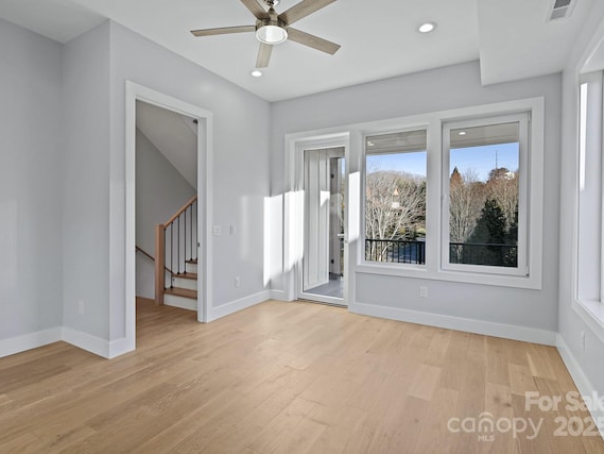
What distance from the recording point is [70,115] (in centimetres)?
318

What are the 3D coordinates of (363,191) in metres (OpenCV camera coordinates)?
(0.81, -0.46, 4.38)

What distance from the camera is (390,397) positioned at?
2.31 meters

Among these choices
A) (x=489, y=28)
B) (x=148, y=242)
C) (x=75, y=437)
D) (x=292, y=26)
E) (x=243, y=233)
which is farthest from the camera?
(x=148, y=242)

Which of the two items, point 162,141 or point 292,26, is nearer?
point 292,26

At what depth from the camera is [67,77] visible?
322 cm

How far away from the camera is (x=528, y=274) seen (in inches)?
135

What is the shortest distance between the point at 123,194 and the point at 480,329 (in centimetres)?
380

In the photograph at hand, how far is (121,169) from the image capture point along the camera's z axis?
2.95 m

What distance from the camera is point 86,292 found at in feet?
10.1

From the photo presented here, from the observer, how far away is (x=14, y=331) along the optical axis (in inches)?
116

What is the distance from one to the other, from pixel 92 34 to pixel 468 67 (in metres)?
3.75

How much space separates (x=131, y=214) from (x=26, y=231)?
1006mm

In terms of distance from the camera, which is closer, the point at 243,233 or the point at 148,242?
the point at 243,233

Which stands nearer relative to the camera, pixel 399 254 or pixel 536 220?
pixel 536 220

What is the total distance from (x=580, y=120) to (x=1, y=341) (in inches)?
203

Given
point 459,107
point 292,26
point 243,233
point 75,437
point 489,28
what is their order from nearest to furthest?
point 75,437
point 489,28
point 292,26
point 459,107
point 243,233

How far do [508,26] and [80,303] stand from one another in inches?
169

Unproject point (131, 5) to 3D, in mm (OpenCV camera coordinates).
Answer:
(-1384, -1787, 2656)

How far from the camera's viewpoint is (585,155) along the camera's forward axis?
2.59 metres

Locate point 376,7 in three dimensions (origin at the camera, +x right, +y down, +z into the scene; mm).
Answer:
(595, -1756, 2677)

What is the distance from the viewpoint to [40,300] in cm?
313

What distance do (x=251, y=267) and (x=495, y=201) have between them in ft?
10.0
